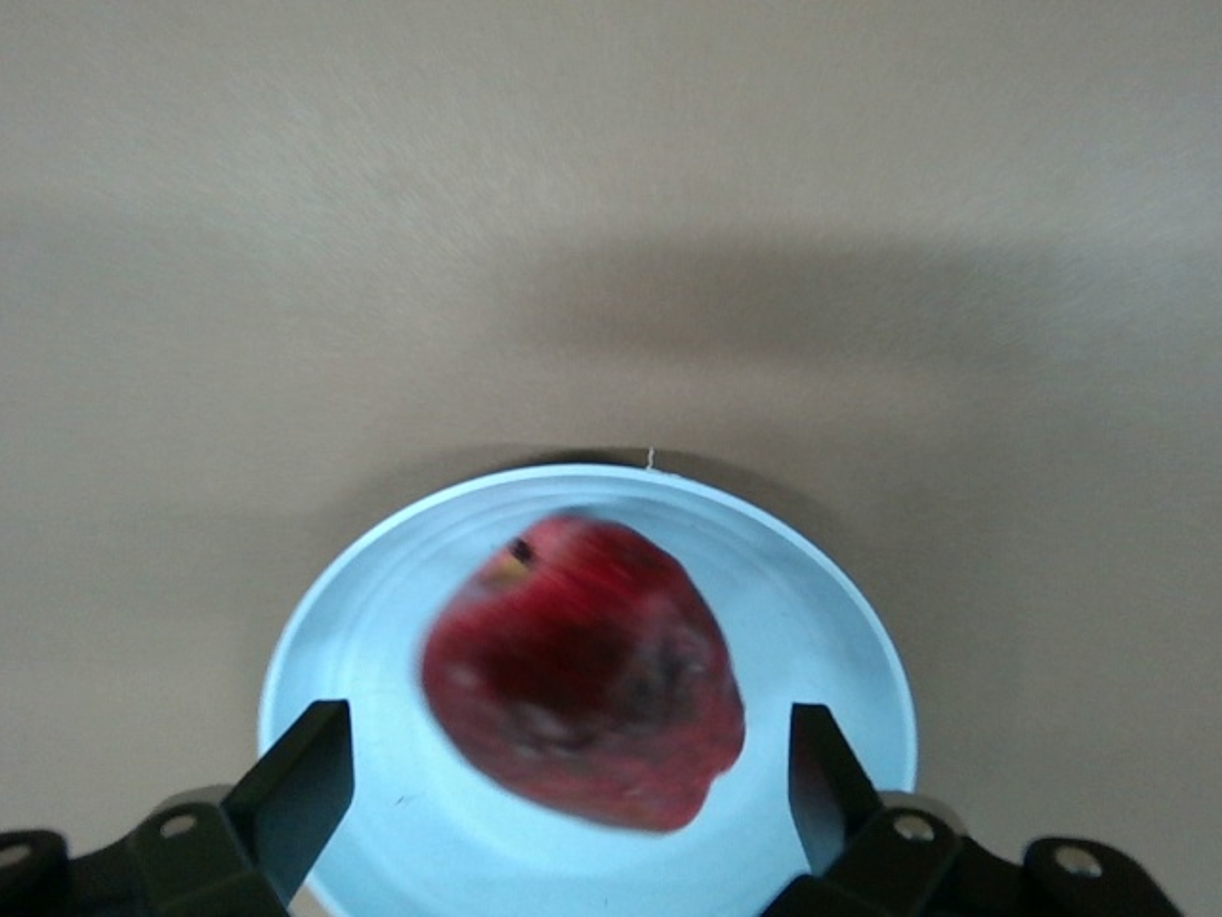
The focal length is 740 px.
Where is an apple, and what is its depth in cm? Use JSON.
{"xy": [583, 669], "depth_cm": 19.9}
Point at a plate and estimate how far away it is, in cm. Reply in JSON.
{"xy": [365, 633], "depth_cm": 23.0}
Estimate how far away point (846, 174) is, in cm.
20.2
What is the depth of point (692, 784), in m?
0.212
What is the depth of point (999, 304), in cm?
21.1
